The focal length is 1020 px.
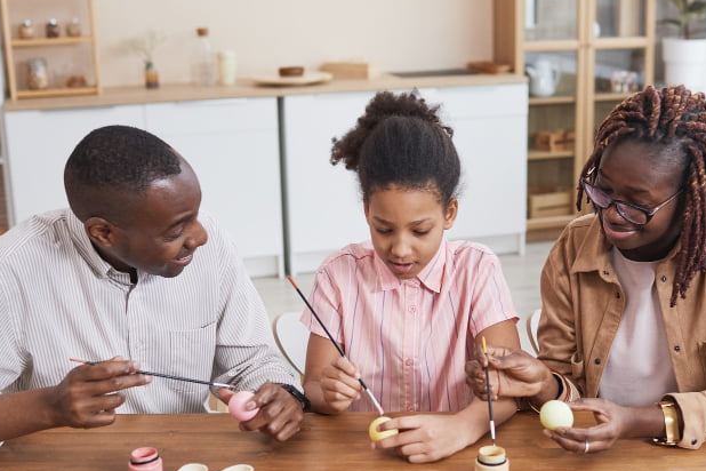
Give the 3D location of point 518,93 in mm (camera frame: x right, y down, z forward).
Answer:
(886, -762, 5449)

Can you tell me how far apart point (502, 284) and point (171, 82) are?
12.6 ft

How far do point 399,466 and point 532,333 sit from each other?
0.82 meters

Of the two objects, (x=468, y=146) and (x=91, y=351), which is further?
(x=468, y=146)

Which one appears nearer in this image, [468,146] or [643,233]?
[643,233]

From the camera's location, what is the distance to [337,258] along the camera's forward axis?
2.06m

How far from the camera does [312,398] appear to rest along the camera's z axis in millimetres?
1877

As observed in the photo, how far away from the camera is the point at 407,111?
2061mm

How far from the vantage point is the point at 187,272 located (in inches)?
81.2

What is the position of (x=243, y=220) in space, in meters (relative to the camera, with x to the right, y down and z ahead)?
(-0.55, -0.08, 5.22)

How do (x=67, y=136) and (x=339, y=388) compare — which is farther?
(x=67, y=136)

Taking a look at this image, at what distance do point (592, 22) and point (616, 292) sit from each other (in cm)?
397

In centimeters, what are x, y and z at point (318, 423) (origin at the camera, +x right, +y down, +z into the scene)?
(-6, 34, 182)

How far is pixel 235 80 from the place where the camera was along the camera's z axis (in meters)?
5.50

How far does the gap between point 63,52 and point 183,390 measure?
3618 mm

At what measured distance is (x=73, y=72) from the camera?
5380 mm

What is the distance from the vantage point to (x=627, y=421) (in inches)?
64.2

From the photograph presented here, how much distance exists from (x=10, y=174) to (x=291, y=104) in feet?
4.54

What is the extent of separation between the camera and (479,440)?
5.59ft

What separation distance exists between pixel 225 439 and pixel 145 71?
154 inches

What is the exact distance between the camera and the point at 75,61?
5.36 m
